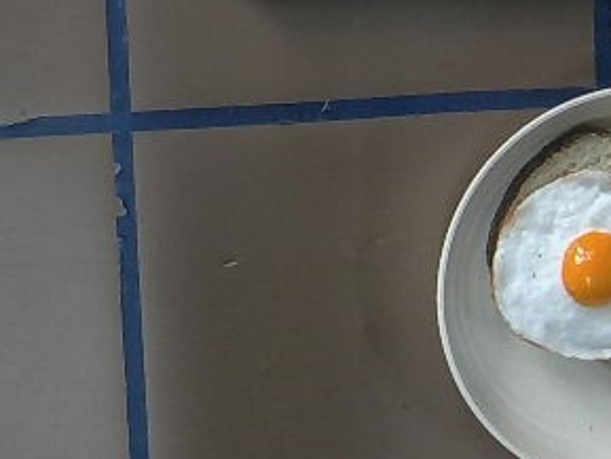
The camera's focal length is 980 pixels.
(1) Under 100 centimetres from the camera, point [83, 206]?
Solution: Yep
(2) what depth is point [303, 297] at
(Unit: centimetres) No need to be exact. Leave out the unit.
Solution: 50
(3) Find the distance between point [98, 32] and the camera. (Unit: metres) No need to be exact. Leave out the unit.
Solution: 0.47
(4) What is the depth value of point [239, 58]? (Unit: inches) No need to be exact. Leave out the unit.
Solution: 19
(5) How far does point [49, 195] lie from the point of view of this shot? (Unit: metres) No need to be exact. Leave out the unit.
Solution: 0.47
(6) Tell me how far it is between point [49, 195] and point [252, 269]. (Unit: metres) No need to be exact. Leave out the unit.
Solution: 0.11
